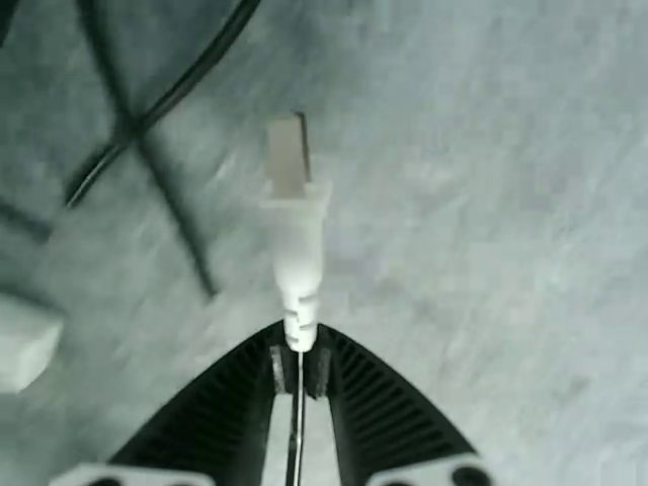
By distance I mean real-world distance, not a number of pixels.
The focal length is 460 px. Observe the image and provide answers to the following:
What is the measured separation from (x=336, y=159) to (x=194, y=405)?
0.097m

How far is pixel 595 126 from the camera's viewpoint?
0.155m

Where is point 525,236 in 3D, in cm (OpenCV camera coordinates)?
(7.1, -0.3, 17.3)

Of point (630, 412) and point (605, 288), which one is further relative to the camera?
point (630, 412)

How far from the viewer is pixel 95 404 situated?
0.217 metres

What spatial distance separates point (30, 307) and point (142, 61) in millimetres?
117

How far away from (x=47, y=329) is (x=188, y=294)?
68 mm

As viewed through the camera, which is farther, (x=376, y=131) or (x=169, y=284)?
(x=169, y=284)

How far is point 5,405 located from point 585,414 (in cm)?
27.5

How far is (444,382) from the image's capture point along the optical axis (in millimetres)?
205

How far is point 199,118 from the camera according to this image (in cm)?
15.4

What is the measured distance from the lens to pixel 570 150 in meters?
0.158

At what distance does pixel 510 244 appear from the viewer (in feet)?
0.572

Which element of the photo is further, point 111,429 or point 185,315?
point 111,429

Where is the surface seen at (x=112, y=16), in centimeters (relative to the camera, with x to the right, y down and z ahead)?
(-6.9, -7.0, 14.1)

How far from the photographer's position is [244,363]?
104 mm

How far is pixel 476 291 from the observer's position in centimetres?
18.4

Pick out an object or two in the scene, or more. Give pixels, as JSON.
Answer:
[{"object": "two-prong plug", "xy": [295, 233]}]
